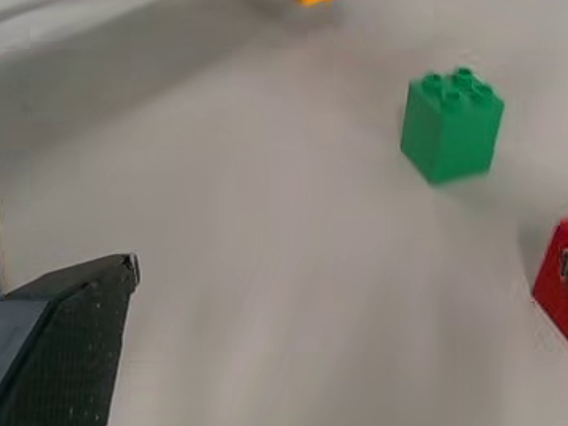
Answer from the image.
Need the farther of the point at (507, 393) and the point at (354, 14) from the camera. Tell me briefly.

The point at (354, 14), by depth.

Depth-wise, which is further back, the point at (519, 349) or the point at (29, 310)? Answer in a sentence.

I'd go with the point at (519, 349).

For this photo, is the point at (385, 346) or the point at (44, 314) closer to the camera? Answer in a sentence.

The point at (44, 314) is closest.

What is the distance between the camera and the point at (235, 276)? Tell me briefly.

24.0 centimeters from the camera.

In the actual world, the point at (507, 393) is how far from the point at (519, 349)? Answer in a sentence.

My estimate is 2.0 centimeters.

